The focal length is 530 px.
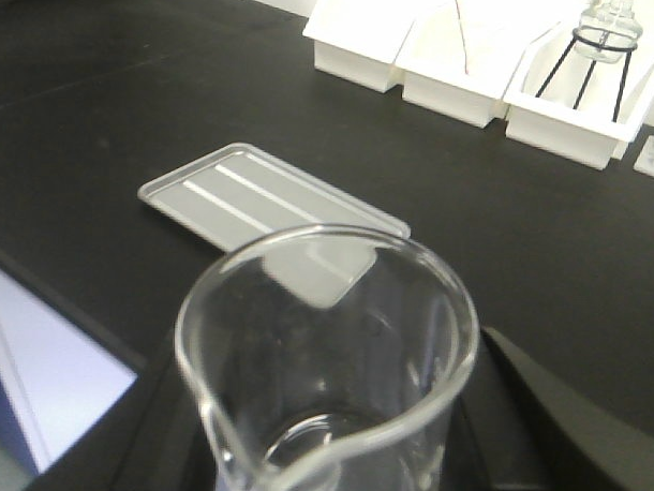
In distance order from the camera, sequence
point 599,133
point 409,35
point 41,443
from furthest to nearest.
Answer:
point 41,443 > point 409,35 > point 599,133

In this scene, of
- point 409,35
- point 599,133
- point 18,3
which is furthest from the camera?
point 18,3

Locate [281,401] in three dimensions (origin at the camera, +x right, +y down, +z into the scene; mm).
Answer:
(-10, 35, 120)

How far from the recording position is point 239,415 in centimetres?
10.9

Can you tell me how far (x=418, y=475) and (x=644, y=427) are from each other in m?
0.369

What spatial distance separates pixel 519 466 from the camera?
7.9cm

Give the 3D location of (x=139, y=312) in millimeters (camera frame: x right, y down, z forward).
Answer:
(-144, 52, 416)

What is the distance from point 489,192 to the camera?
59.9 centimetres

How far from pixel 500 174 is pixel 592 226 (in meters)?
0.119

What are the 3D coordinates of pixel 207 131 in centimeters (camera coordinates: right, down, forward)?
(-14.4, -13.8, 64.2)

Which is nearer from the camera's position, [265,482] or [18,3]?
[265,482]

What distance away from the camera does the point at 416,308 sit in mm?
114

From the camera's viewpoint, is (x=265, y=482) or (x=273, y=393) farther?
(x=273, y=393)

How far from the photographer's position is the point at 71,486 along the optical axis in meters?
0.069

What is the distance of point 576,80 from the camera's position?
0.767 m

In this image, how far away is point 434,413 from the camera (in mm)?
85

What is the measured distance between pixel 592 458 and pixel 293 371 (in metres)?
0.066

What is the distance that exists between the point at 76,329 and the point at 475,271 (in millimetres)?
341

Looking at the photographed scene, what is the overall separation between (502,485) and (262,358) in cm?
5.6

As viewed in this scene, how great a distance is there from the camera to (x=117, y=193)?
1.730ft

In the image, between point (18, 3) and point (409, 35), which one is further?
point (18, 3)

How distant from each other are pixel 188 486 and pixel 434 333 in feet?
0.181

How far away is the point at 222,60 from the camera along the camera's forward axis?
821 millimetres
